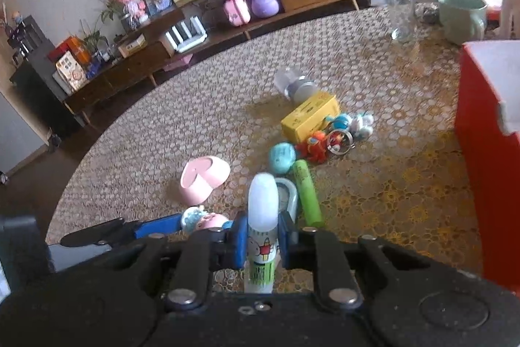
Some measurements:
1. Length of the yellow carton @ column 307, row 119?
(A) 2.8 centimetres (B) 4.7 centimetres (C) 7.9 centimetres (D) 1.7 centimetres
(C)
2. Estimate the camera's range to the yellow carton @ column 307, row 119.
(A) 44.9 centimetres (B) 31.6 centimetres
(B)
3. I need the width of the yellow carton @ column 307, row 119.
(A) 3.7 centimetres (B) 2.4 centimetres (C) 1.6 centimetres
(A)
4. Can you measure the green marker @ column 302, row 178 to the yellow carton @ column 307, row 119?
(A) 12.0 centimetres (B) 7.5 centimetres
(B)
